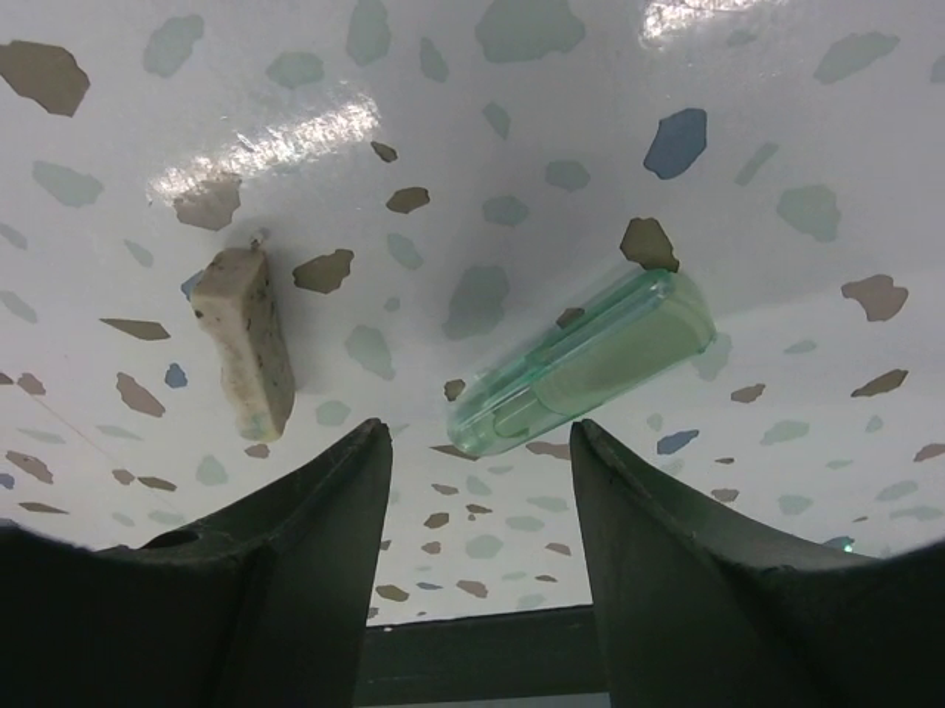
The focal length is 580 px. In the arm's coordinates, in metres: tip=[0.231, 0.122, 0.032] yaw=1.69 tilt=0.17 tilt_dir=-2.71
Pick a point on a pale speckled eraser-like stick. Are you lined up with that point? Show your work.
Pale speckled eraser-like stick: pixel (244, 341)
Spot straight below the gripper: (484, 360)
Gap right in the picture ≈ -0.058 m
Gap up in the picture ≈ 0.022 m
Picture right, in the arm's axes = (cos(yaw), sin(yaw)) = (cos(1.69), sin(1.69)) = (-0.119, 0.993)
Picture up, in the arm's axes = (-sin(yaw), cos(yaw)) = (-0.993, -0.119)
Move = gap right × picture right + gap up × picture up = -0.058 × (-0.119, 0.993) + 0.022 × (-0.993, -0.119) = (-0.015, -0.060) m
Target = tip + move = (0.231, 0.122) + (-0.015, -0.060) = (0.216, 0.062) m
Length of the move = √((-0.015)² + (-0.060)²) = 0.062 m
Lined up (within 0.02 m)? 0.062 ≥ 0.02, so no
